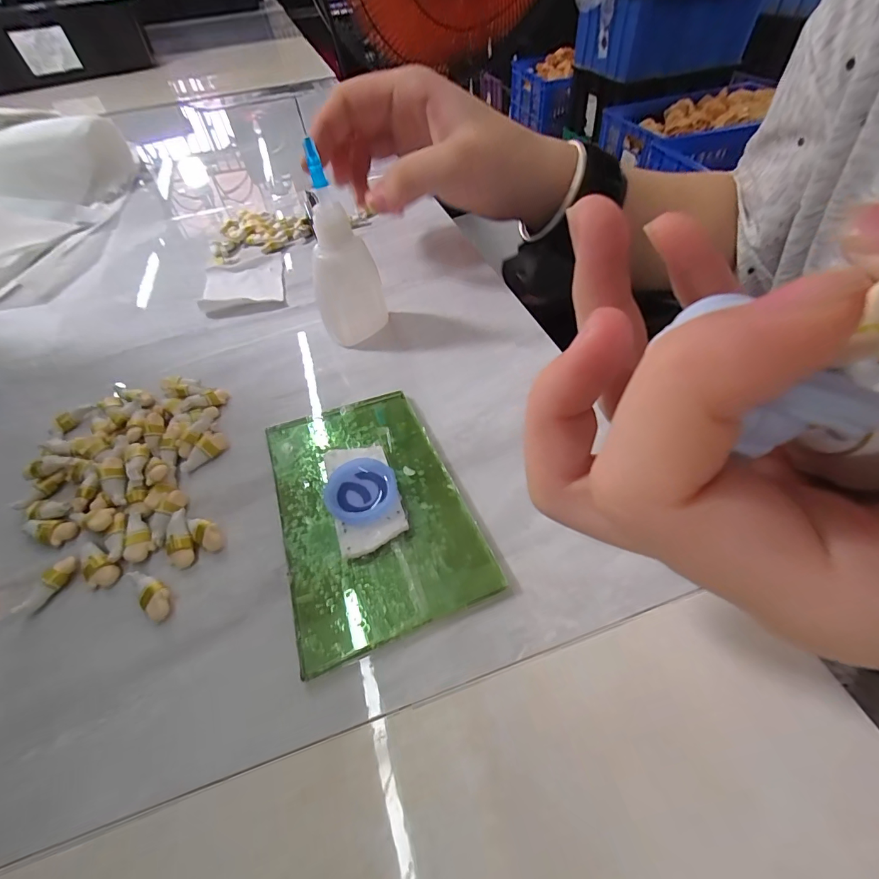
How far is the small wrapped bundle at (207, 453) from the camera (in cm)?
18.3
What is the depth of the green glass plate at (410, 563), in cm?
16.3
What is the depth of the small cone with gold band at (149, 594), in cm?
14.5
